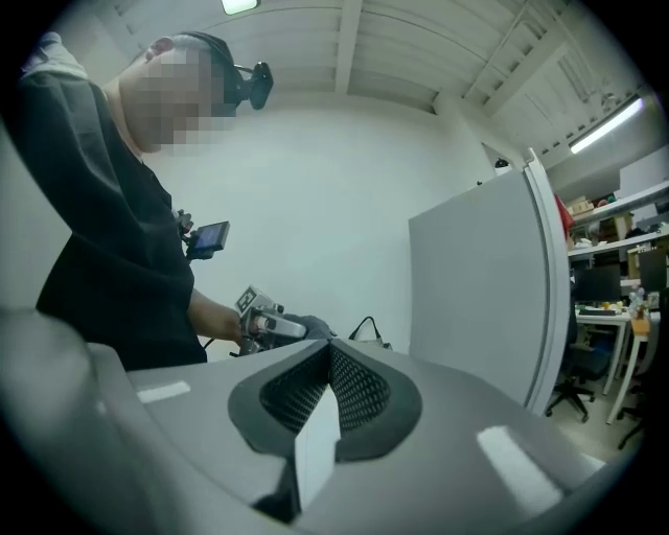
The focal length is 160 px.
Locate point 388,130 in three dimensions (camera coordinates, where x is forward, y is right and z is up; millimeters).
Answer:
(926, 407, 970)

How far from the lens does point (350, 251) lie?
0.798 m

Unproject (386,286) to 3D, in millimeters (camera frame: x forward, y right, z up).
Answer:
(788, 275, -126)

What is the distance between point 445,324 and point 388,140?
3.792 ft

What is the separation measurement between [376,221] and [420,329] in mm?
575

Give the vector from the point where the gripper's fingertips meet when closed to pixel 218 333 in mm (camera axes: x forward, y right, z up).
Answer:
(182, -244, -105)

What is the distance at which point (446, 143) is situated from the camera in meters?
0.966

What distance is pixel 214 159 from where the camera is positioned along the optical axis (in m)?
0.809

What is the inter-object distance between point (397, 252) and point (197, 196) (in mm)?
1255

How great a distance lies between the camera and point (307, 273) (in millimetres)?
769

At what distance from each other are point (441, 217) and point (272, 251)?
0.760 m

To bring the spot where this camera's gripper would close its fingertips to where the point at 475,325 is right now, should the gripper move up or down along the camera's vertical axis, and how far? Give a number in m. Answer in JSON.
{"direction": "down", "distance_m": 0.134}

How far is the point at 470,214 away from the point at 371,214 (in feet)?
1.656

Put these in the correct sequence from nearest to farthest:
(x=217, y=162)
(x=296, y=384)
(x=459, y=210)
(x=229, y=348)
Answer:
(x=296, y=384) < (x=459, y=210) < (x=229, y=348) < (x=217, y=162)

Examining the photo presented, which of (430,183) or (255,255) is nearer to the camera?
(255,255)

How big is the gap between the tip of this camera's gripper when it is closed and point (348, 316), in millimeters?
688

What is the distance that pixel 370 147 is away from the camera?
2.916 ft

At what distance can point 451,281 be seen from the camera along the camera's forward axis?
460 millimetres

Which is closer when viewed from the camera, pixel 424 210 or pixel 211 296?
pixel 211 296

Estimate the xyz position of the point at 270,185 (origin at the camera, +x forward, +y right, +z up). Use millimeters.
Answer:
(810, -353, 434)

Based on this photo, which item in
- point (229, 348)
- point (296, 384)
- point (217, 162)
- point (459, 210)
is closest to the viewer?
point (296, 384)

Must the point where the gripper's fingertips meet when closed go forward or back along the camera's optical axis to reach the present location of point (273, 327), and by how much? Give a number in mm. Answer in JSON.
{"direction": "forward", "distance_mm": 141}

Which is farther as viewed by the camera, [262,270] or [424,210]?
[424,210]

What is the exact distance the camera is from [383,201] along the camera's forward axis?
2.775ft

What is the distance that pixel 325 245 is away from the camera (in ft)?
2.600

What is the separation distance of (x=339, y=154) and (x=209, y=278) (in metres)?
1.041

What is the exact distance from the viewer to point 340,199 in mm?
828
